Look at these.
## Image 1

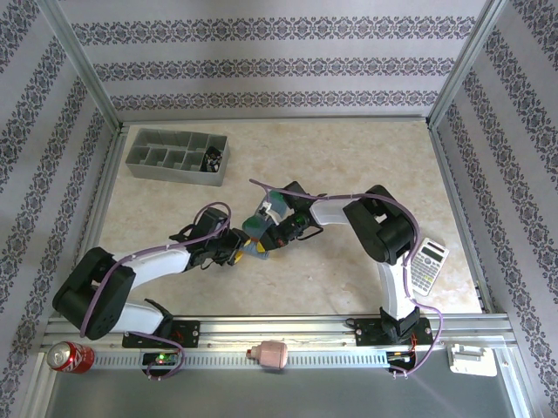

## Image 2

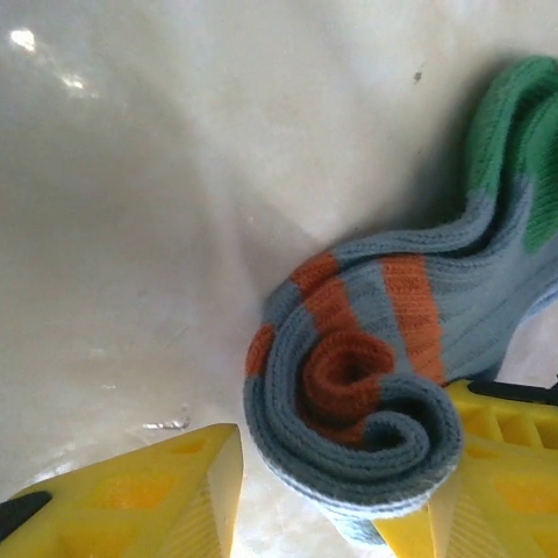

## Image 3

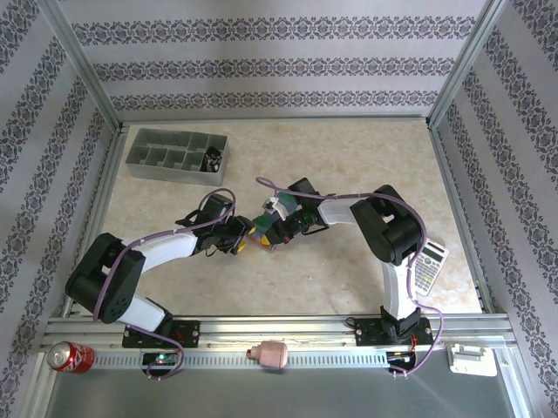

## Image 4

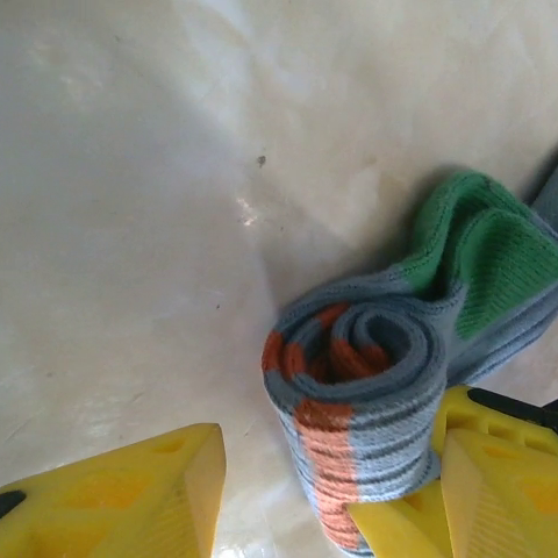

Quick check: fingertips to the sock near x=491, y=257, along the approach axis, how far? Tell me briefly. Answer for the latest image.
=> About 1.9 inches, forward only.
